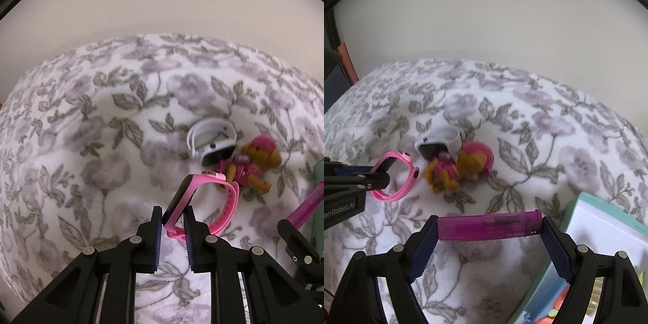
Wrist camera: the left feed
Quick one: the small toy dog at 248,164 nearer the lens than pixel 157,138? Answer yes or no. Yes
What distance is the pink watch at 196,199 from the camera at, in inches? Looking through the camera, the pink watch at 196,199 is about 6.0in away.
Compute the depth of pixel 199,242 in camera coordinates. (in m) Pixel 199,242 appears at a camera distance of 0.072m.
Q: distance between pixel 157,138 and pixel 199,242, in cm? Going straight from pixel 157,138 to pixel 199,242 covers 12.9cm.
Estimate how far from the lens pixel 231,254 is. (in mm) The distance between the lens and pixel 231,254 is 57mm.
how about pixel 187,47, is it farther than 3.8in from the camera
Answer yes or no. Yes
